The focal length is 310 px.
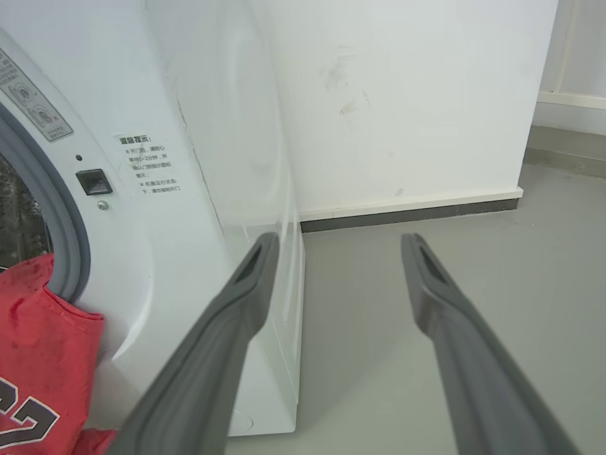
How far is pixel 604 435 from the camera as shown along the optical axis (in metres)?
0.43

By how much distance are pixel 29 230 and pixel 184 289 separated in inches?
20.52

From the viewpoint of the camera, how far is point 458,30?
68.5cm

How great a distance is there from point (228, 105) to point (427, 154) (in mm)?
677

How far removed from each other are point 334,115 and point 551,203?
0.78 m

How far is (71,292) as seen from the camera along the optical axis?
363 millimetres

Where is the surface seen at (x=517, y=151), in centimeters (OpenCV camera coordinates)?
(61.0, -21.9, 82.4)

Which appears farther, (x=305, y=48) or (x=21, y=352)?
(x=305, y=48)

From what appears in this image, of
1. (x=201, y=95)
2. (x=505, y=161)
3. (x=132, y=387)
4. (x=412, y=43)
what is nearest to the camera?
(x=201, y=95)

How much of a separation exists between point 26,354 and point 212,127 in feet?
1.11

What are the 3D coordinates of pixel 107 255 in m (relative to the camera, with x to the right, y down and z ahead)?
(-0.197, 0.028, 0.333)

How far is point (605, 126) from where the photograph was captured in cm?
114.4

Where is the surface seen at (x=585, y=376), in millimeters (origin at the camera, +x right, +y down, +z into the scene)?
(520, 277, 513)

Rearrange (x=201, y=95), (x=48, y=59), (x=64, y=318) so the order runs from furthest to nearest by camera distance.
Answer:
(x=64, y=318)
(x=201, y=95)
(x=48, y=59)

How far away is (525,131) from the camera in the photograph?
0.79m

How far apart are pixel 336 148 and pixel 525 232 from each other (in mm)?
612

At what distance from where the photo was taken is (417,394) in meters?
0.55

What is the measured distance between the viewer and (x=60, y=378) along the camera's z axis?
385 millimetres

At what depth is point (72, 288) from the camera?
1.179 feet

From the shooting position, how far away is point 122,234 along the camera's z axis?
315 mm

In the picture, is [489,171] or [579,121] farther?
[579,121]

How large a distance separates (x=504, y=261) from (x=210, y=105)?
0.81 m

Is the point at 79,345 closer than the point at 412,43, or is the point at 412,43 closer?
the point at 79,345
